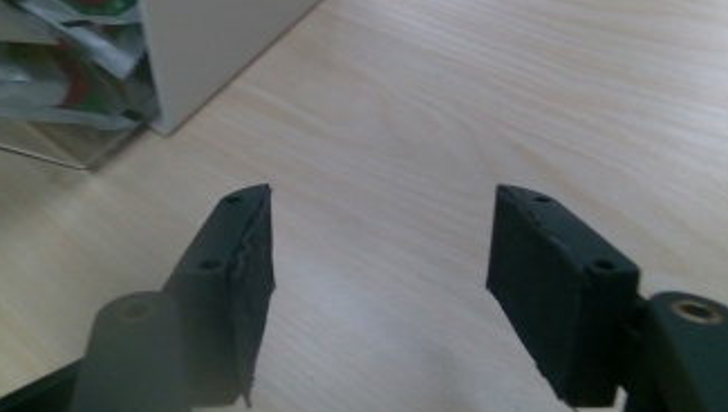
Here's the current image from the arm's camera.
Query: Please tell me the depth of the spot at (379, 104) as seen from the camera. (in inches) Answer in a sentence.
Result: The spot at (379, 104) sits about 7.8 inches away.
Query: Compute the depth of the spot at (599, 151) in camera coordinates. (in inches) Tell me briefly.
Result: 7.2 inches, roughly.
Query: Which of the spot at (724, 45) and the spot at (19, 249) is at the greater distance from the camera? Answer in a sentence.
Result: My answer is the spot at (724, 45).
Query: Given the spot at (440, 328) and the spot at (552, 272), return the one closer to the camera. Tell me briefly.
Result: The spot at (552, 272), by the look of it.
